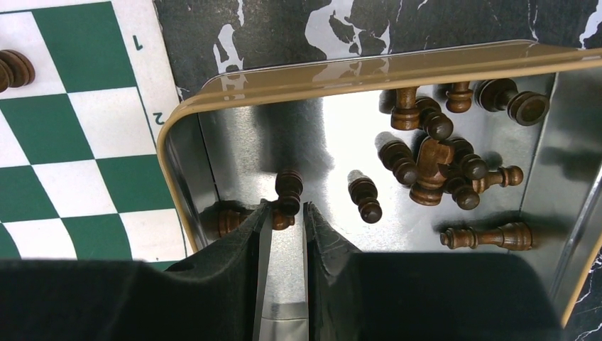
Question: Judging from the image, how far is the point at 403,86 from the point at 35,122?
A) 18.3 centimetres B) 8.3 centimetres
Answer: A

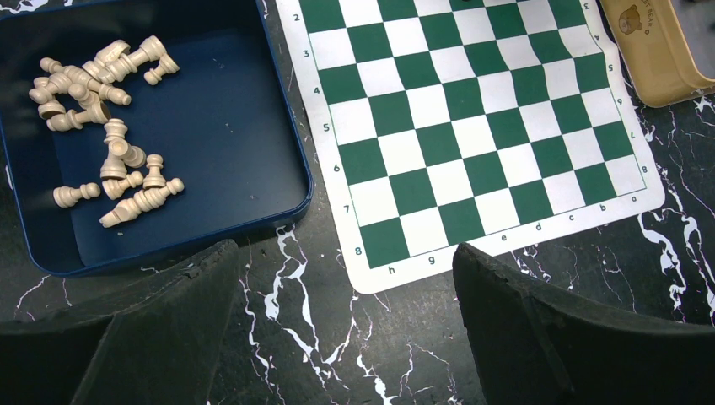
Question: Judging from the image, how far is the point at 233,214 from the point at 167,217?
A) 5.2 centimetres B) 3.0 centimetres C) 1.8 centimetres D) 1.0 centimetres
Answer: A

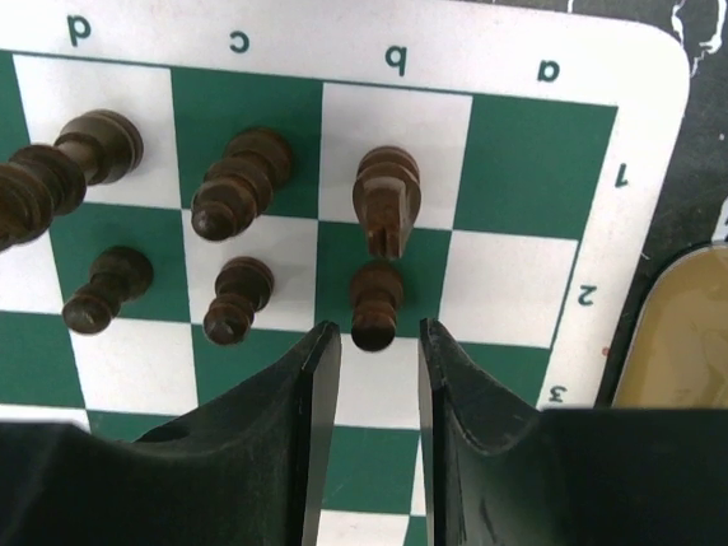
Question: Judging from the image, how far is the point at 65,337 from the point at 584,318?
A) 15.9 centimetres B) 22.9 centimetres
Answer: A

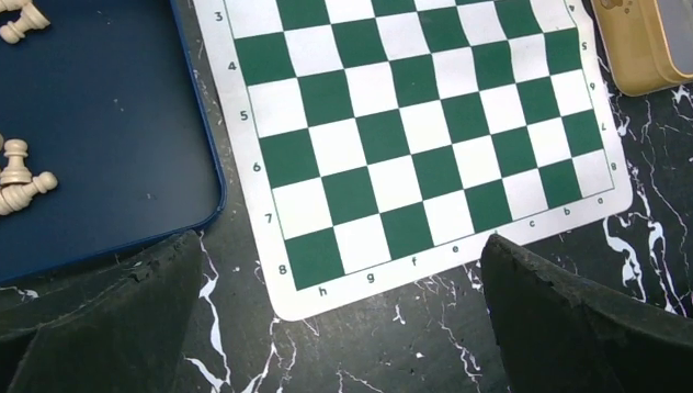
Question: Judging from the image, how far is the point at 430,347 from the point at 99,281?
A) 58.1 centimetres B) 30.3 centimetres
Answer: B

